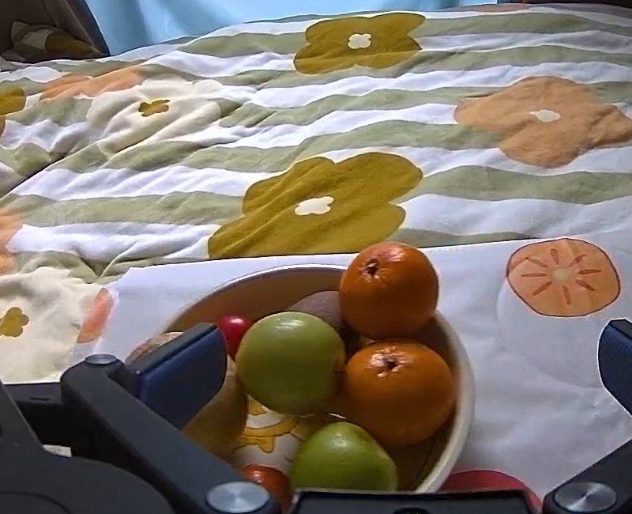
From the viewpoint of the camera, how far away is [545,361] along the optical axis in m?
0.340

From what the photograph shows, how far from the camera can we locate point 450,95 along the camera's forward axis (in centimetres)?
96.2

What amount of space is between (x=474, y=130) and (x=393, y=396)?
67.2 centimetres

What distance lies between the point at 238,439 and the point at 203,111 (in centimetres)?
83.7

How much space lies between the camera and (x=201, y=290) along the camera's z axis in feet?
1.442

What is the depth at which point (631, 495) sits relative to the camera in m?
0.060

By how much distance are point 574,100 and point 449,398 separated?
2.572 feet

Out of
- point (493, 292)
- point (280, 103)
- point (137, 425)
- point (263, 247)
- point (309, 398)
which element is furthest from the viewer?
point (280, 103)

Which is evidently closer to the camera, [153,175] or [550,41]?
[153,175]

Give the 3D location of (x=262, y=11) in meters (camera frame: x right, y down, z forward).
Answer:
(-0.164, -0.670, 1.534)

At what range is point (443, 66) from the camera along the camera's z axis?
1.045 meters

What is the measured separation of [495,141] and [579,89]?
0.797 feet

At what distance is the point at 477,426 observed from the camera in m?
0.317

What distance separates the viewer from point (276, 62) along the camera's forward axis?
3.835ft

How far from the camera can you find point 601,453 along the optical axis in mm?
286

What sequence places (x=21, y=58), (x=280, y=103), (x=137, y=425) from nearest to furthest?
1. (x=137, y=425)
2. (x=280, y=103)
3. (x=21, y=58)

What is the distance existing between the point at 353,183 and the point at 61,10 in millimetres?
1191

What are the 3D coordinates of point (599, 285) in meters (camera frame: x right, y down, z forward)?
(0.195, 0.023, 0.377)

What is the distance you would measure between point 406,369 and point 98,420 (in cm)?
22.1

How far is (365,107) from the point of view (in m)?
0.968

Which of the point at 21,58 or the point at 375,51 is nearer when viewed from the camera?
the point at 375,51

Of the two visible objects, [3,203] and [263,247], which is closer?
[263,247]

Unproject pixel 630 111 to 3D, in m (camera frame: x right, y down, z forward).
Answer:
(0.519, -0.238, 0.859)
